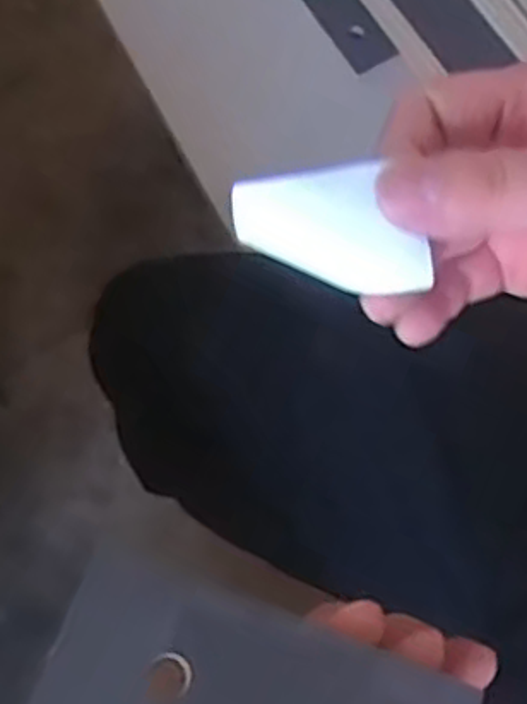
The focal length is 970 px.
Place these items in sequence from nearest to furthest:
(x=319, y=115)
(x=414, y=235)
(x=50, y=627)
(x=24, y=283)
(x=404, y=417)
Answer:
1. (x=414, y=235)
2. (x=404, y=417)
3. (x=319, y=115)
4. (x=50, y=627)
5. (x=24, y=283)

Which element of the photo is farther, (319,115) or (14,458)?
(14,458)

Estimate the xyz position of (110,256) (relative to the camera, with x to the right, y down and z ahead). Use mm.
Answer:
(-231, -145, 1458)

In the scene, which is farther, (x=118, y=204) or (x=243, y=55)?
(x=118, y=204)

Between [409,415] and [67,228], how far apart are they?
1025 mm

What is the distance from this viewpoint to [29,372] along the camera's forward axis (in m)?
1.327

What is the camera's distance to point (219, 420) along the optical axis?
21.97 inches

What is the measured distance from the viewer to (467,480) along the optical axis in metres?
0.508

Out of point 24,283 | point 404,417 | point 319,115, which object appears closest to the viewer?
point 404,417

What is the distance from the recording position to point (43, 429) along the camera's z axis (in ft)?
4.200

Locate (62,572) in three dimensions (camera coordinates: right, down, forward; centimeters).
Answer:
(-25.6, 28.0, 124.9)

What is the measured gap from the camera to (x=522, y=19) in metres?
0.646

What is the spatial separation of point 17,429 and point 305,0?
0.731 meters

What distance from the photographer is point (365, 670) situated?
28.6 centimetres

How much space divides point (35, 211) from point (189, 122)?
760 mm

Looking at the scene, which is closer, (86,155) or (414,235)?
(414,235)

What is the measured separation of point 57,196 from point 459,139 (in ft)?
3.984

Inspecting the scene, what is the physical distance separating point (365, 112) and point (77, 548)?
77.4 cm

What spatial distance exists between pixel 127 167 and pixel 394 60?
0.808 m

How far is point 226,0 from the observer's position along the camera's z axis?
0.734 metres

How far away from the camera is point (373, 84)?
697mm

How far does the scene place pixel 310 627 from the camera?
289mm

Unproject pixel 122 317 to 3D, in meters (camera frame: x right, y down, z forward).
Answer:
(-0.085, -0.021, 0.583)
